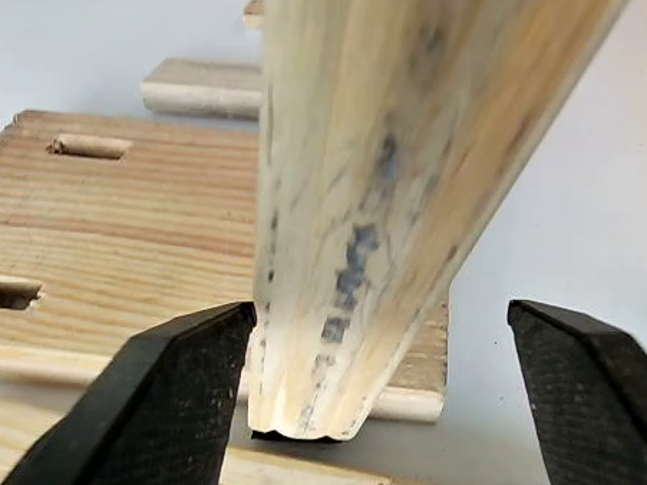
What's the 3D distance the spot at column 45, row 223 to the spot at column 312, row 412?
A straight line from the spot at column 45, row 223 to the spot at column 312, row 412 would be 148 mm long.
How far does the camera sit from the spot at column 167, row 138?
The z-distance from the camera to the spot at column 167, row 138 is 236 mm.
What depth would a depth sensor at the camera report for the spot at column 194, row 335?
The spot at column 194, row 335 is at a depth of 75 mm.
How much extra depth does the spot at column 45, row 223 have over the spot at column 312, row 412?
Along the depth axis, the spot at column 45, row 223 lies beyond the spot at column 312, row 412 by 74 mm.
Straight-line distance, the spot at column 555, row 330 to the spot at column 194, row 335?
The vector from the spot at column 555, row 330 to the spot at column 194, row 335 has a length of 63 mm.
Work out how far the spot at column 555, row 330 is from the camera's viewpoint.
Along the camera's viewing axis, the spot at column 555, row 330 is 72 mm out.
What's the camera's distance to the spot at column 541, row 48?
The depth of the spot at column 541, row 48 is 56 mm.
